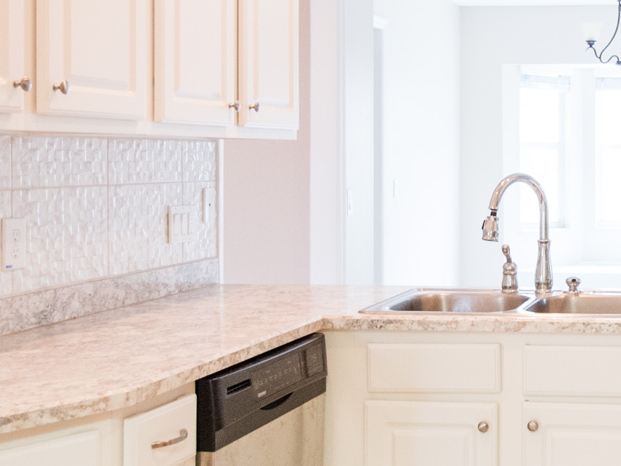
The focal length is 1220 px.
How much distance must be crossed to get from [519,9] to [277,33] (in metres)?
6.15

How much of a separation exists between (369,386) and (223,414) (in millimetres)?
665

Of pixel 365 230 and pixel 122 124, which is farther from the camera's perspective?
pixel 365 230

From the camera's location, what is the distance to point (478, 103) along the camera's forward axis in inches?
369

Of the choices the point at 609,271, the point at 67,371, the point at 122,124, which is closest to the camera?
the point at 67,371

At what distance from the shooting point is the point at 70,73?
241cm

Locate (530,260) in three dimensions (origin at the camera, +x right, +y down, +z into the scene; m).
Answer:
(1.70, 0.21, 9.31)

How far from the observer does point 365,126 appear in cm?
564

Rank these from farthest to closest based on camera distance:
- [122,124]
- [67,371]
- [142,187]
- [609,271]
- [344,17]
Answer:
[609,271] > [344,17] > [142,187] > [122,124] > [67,371]

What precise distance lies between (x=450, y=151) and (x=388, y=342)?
20.5ft

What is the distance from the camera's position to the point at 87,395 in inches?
79.8

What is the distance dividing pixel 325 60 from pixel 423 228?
10.3ft

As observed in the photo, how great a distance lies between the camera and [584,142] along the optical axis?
9930 mm

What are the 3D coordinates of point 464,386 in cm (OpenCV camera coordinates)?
(37, 37, 292)

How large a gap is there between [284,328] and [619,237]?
774 centimetres

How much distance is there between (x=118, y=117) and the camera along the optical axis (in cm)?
262

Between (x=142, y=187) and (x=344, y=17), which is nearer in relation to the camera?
(x=142, y=187)

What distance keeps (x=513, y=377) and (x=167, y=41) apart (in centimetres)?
112

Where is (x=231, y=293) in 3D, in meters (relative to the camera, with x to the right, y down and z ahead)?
(-0.22, 0.17, 3.55)

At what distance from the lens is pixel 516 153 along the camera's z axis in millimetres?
9485

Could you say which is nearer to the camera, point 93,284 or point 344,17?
point 93,284

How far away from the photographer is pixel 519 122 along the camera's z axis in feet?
32.1

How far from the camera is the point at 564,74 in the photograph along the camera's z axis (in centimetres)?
990
